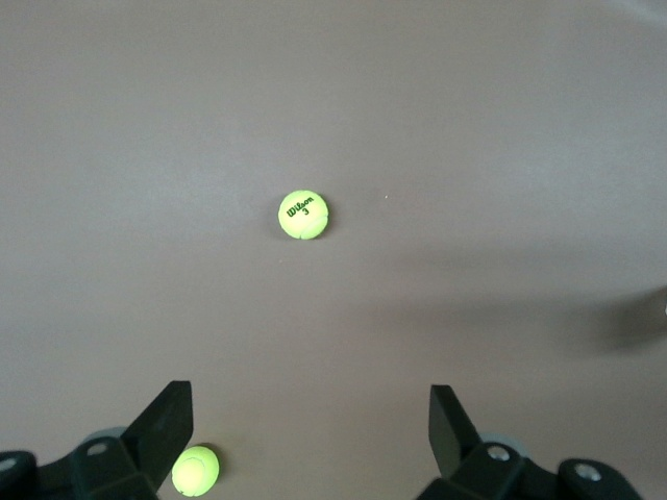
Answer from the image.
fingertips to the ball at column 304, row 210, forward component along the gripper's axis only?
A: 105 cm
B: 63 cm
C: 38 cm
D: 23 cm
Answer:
C
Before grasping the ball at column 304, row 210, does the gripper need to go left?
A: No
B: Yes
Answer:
B
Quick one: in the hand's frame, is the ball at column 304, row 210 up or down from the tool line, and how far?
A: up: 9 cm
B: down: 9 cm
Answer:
A
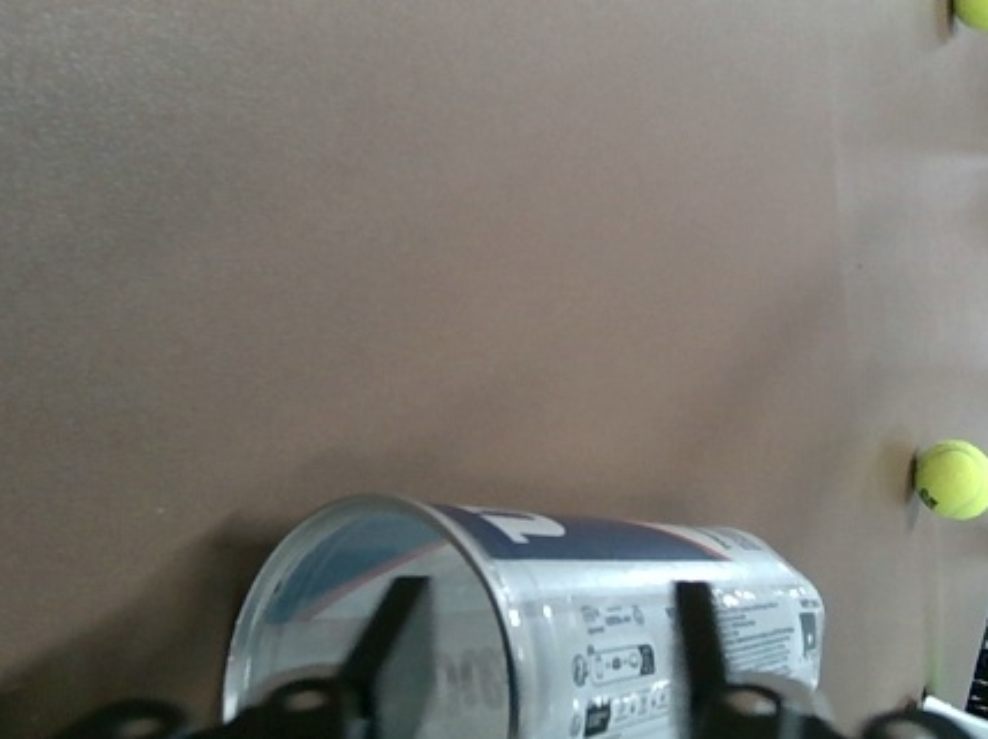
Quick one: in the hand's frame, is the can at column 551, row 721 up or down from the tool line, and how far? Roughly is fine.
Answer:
Down: 1 cm
